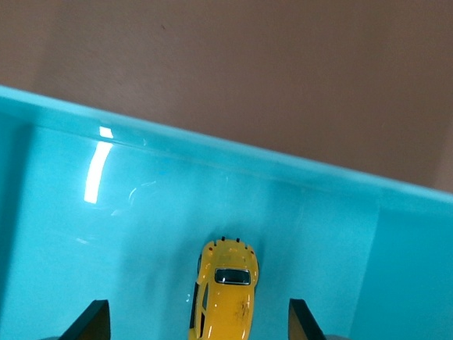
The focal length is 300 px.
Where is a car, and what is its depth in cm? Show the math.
Pixel: (222, 316)
Opposite edges: (194, 302), (253, 310)
Size in the image = √((253 - 194)² + (310 - 302)²) = 60 px
Physical size ≈ 4.2 cm
Depth = focal length × physical size / size in the image = 300 × 4.2 / 60 = 21.0 cm
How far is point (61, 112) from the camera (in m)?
0.146
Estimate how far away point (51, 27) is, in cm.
21.4
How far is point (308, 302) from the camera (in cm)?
26.5
